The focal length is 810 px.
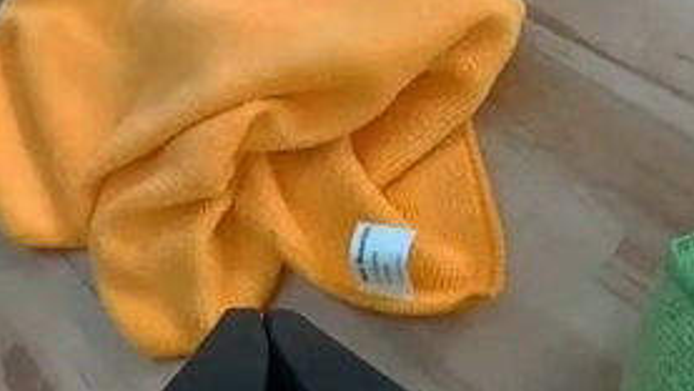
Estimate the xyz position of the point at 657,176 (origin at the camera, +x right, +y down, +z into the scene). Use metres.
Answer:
(0.103, -0.006, 0.301)

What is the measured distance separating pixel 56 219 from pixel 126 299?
5.7 centimetres

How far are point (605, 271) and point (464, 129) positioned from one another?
0.07m

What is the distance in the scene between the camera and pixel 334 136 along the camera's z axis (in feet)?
0.99

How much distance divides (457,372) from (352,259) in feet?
0.17

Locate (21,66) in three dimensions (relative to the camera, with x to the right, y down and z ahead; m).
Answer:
(-0.154, -0.062, 0.365)

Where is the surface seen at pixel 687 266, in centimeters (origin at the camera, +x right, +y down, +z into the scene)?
(9.0, 2.0, 24.1)

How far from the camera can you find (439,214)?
306mm

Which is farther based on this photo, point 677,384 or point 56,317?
point 56,317

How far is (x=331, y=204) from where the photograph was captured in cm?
30.3

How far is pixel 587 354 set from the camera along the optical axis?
0.29 metres

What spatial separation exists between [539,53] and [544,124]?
2.9cm

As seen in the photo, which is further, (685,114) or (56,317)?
(56,317)

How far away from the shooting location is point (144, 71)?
0.34m

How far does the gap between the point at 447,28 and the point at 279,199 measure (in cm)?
8.5

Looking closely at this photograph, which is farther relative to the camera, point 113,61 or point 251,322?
point 113,61

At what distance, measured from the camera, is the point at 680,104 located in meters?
0.31

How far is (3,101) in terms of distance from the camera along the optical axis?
0.36m

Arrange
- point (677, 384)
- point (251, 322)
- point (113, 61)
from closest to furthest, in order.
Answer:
point (251, 322)
point (677, 384)
point (113, 61)

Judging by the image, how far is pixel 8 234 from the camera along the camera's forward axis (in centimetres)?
34.3

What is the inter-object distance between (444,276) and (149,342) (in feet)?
0.38

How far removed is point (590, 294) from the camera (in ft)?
0.96

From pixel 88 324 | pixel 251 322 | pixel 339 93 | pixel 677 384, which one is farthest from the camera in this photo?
pixel 88 324
